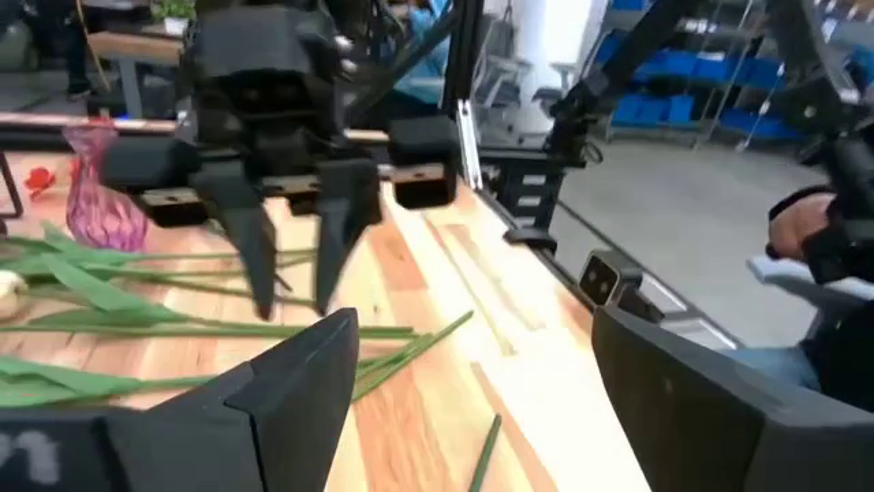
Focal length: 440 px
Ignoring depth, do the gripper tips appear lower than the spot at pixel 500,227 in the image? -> yes
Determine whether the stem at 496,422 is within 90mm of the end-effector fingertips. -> no
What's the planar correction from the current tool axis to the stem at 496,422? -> right 26mm, down 148mm
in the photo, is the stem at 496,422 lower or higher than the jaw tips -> lower
